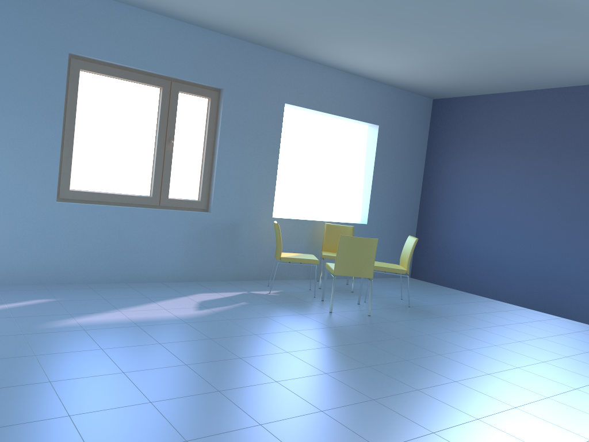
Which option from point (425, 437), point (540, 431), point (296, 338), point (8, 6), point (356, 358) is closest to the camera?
point (425, 437)

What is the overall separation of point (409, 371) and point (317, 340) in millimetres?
710

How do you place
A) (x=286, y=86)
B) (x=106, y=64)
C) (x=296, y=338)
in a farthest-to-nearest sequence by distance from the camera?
(x=286, y=86) > (x=106, y=64) > (x=296, y=338)

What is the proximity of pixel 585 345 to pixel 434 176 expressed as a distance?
311 cm

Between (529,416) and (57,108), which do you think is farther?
(57,108)

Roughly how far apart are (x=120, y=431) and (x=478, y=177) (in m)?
5.48

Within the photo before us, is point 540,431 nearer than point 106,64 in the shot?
Yes

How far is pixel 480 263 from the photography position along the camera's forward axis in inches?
249

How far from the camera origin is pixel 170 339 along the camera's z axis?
3276 mm

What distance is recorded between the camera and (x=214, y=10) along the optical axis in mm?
4400

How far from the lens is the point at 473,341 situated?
408cm

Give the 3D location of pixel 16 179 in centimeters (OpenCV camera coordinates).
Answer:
(-226, -34, 415)

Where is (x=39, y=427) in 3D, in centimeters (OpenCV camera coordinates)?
(-101, 81, 202)

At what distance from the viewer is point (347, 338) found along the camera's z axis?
12.3ft

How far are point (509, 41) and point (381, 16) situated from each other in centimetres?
118

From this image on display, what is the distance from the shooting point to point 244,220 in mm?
5469

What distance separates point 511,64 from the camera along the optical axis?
4.99 metres

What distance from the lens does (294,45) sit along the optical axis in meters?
5.19

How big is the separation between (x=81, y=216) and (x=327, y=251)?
2.73 metres

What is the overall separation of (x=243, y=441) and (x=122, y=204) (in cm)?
319

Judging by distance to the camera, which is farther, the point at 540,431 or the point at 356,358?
the point at 356,358

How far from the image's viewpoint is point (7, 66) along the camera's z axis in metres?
4.02

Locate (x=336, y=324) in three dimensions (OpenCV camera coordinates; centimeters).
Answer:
(34, 84, 412)
